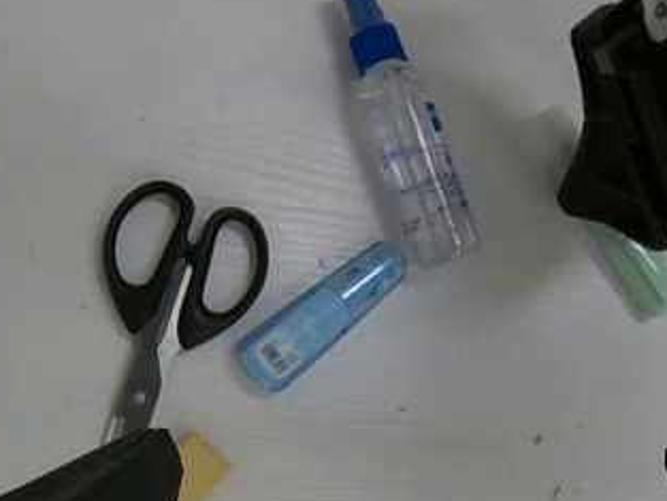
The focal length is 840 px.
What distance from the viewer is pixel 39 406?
0.33 metres

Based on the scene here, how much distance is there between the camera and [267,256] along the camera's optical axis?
1.177 feet

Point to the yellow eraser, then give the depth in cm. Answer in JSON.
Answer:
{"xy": [205, 465], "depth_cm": 32.9}

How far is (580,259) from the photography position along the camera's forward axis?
0.41 metres

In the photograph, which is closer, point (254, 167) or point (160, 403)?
point (160, 403)

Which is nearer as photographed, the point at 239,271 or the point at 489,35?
the point at 239,271

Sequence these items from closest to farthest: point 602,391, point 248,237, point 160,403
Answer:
point 160,403 < point 248,237 < point 602,391

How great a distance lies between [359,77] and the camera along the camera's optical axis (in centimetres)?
37.8

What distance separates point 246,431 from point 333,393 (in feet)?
0.13

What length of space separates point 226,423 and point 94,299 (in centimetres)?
7.0

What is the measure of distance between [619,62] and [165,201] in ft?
0.61

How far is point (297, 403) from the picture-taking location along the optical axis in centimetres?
35.4

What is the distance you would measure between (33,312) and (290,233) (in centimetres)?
10.6

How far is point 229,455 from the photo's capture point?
34.2 cm

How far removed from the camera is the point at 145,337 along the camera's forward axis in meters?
0.34

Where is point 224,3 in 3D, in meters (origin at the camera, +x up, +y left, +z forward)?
(0.104, 0.044, 0.380)

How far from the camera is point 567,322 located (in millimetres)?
396

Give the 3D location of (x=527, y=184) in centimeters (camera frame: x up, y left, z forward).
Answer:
(3.2, -9.5, 40.5)
